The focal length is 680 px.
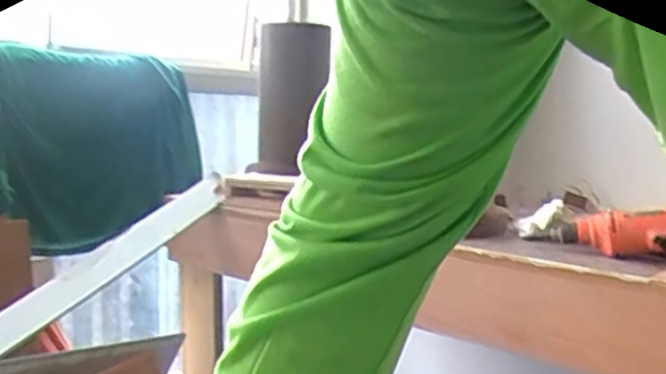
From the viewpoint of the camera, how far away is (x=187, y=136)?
72.71 inches

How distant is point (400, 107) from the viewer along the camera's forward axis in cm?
32.4

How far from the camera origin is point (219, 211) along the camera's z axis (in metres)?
1.431

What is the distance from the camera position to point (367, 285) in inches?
14.08

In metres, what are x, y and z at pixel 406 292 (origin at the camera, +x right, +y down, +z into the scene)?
(0.040, 0.057, 0.367)

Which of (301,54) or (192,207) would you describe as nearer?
(192,207)

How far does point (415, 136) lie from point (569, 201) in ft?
2.571

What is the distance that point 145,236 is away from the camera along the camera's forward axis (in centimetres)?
134.4

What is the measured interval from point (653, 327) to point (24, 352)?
107.5 cm

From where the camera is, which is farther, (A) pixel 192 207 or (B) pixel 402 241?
(A) pixel 192 207

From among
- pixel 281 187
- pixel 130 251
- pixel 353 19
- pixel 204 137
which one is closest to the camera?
pixel 353 19

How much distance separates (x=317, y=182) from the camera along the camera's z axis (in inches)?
14.34

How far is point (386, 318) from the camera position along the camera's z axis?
365 millimetres

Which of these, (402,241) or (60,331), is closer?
(402,241)

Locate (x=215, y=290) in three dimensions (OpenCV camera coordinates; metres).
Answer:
(-0.267, 0.235, 1.530)

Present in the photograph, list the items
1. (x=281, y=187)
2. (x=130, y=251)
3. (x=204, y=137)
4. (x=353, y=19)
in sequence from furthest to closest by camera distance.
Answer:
1. (x=204, y=137)
2. (x=281, y=187)
3. (x=130, y=251)
4. (x=353, y=19)

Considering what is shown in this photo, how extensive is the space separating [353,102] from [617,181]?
1.175 m

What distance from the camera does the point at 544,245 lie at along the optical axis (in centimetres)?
100.2

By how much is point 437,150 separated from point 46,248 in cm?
141.3

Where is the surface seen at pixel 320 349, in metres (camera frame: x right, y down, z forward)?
(-0.006, 0.086, 0.358)

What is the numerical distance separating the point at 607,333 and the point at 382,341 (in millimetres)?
609

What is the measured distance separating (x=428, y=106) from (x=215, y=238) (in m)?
1.185

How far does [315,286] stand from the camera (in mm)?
360
